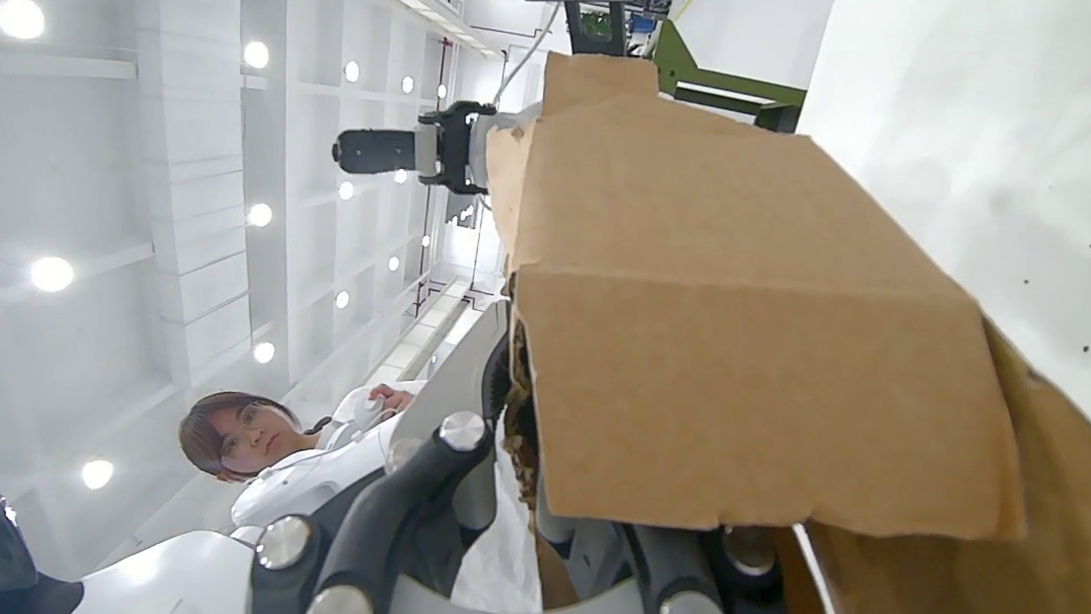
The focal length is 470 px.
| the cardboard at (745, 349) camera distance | 2.7 in |
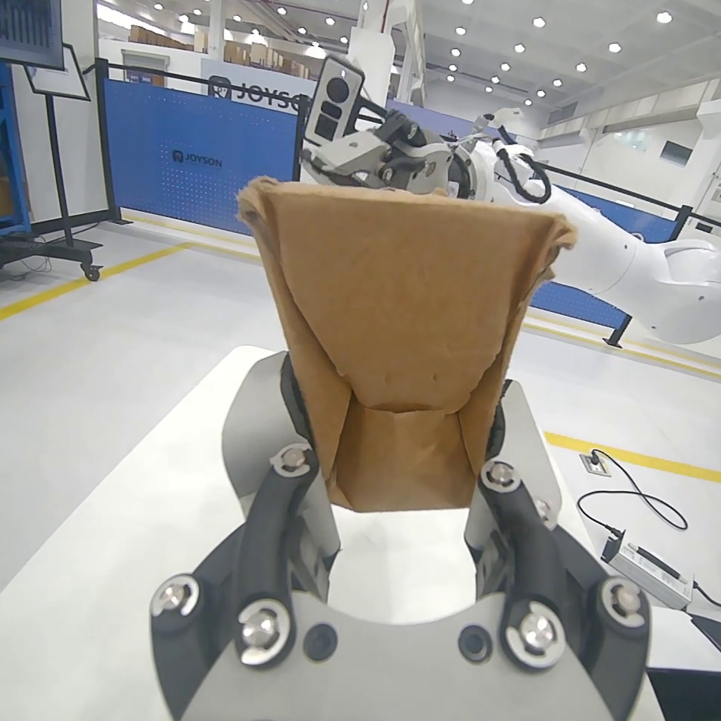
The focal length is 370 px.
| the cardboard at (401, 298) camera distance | 3.4 in |
